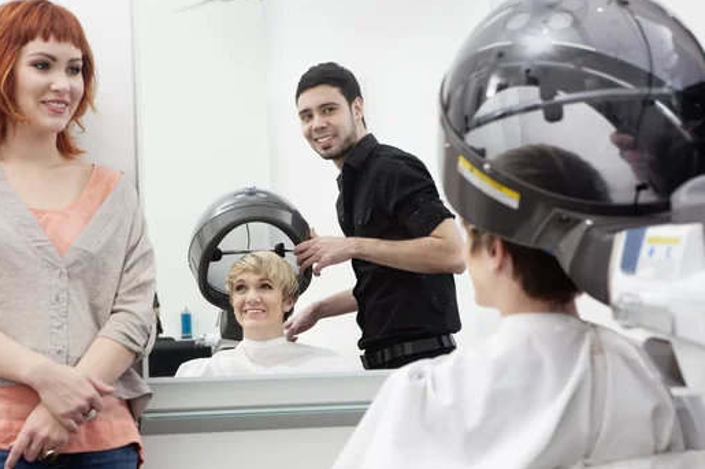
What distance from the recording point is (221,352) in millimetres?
2706

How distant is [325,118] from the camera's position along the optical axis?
2802 millimetres

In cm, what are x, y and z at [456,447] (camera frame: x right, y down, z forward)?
(14, 28, 129)

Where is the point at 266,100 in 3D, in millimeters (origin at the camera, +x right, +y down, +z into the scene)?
(-241, -375, 2769)

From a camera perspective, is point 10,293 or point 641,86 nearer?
point 641,86

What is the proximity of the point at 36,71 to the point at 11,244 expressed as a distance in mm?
416

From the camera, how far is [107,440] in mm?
2232

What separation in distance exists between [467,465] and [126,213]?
1372 mm

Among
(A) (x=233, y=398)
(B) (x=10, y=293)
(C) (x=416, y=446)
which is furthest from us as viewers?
(A) (x=233, y=398)

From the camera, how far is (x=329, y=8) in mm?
2822

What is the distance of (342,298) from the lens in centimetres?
275

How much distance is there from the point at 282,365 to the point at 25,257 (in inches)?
32.3

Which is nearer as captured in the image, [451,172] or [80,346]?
[451,172]

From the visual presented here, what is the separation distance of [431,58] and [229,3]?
59 centimetres

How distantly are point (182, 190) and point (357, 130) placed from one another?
20.5 inches

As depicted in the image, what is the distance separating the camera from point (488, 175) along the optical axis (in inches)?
51.4

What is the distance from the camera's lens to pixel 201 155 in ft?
8.96

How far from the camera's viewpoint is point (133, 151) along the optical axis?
2.68m

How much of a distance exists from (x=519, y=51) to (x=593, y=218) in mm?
248

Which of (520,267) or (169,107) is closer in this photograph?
(520,267)

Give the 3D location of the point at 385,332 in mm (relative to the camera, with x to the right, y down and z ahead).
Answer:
(91, 272, 2738)

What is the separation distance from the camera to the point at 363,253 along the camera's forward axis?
108 inches

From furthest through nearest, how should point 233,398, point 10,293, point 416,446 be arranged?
point 233,398, point 10,293, point 416,446
